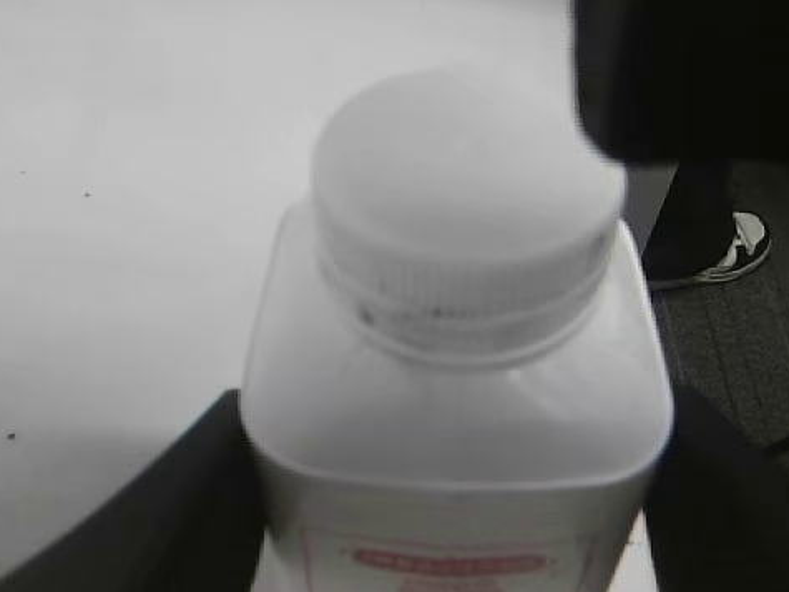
What's the left/right, up/down, in/out move that gets the jaws onto the cap at 467,207?
0 cm to the right, 4 cm up, 1 cm back
Would the jaws have to travel up or down in the wrist-cam image to be aimed directly at the bottle at 457,423?
Up
